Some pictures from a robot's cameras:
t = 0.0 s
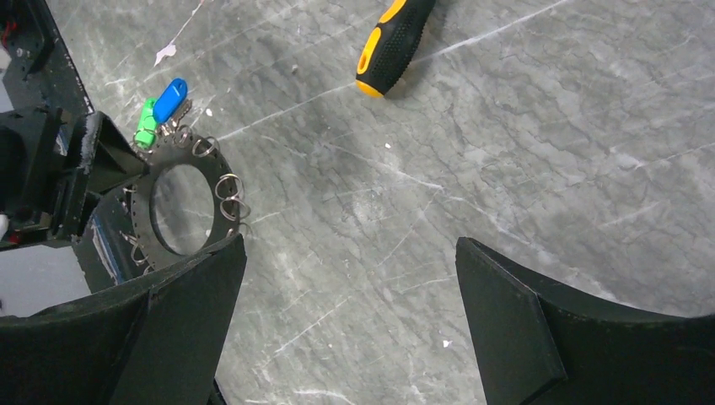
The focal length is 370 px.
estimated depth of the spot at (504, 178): 8.5 inches
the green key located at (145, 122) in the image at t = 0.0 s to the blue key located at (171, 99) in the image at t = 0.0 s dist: 1.7 inches
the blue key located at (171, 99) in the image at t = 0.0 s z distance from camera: 13.1 inches
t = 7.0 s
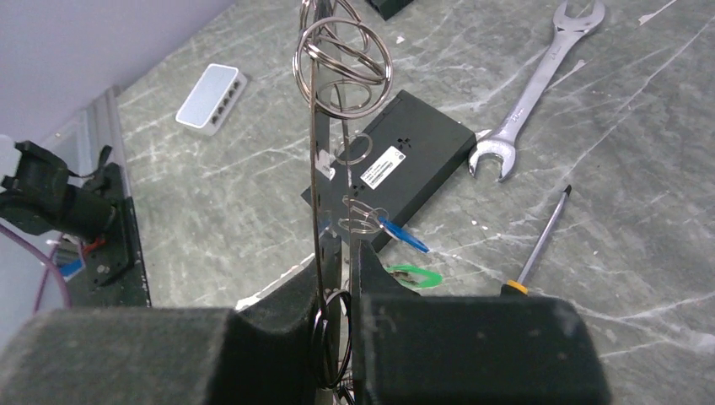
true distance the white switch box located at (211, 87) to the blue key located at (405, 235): 14.7 inches
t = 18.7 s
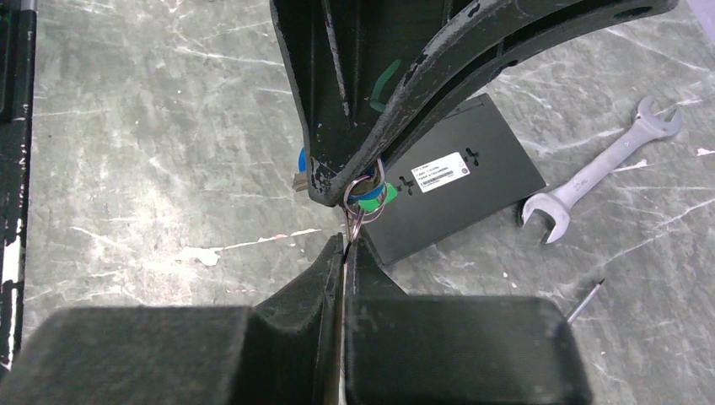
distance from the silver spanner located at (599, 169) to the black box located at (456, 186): 6.1 inches
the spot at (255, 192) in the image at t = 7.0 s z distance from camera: 17.6 inches
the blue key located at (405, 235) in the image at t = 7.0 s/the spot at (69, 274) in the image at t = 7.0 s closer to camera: the blue key located at (405, 235) in the image at t = 7.0 s
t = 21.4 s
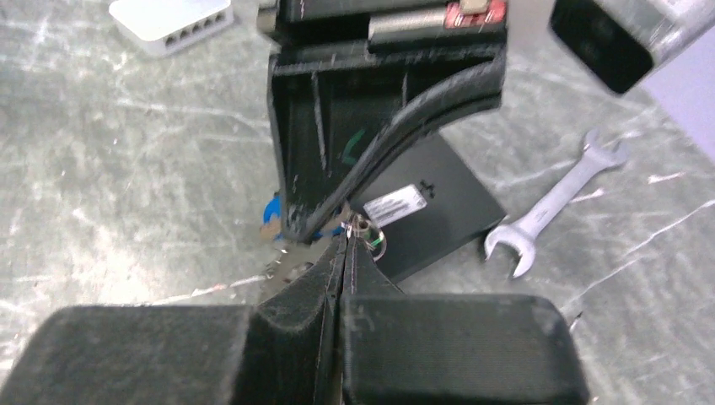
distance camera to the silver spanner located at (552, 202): 13.1 inches
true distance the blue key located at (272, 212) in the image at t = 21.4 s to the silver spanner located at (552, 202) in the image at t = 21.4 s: 10.2 inches
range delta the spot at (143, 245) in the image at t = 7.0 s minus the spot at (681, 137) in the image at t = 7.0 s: 7.3 inches
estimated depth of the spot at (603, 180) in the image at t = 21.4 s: 14.3 inches
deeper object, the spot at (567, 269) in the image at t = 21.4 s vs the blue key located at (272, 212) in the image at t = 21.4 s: the spot at (567, 269) in the image at t = 21.4 s
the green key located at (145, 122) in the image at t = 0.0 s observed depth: 13.8 inches
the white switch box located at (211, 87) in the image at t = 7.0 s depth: 20.7 inches
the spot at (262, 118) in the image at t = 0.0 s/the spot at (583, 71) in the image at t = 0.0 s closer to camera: the spot at (583, 71) in the image at t = 0.0 s
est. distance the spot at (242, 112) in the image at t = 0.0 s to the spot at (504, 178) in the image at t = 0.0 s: 8.3 inches
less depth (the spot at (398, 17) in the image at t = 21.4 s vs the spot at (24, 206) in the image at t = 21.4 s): the spot at (398, 17) in the image at t = 21.4 s
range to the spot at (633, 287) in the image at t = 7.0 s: 10.7 inches
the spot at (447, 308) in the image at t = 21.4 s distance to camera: 1.3 inches
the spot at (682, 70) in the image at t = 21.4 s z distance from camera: 16.2 inches
